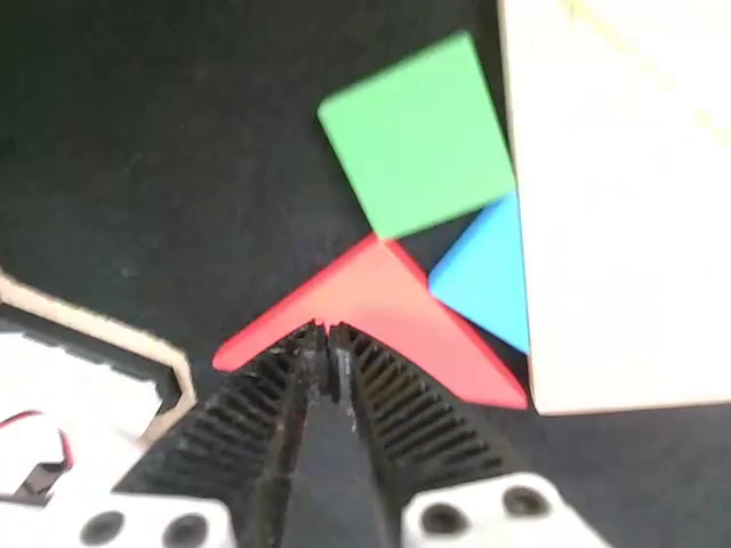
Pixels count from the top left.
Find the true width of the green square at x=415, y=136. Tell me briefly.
0.035 m
